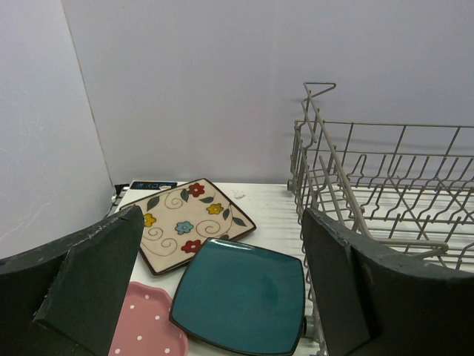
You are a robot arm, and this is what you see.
Hey, the gripper's getting a bit close to the teal plate at (239, 300) — which way should it scoot sideways to back off?
Answer: left
Which way along the left-right axis of the frame is the pink plate at (145, 333) from the hand?
Answer: left
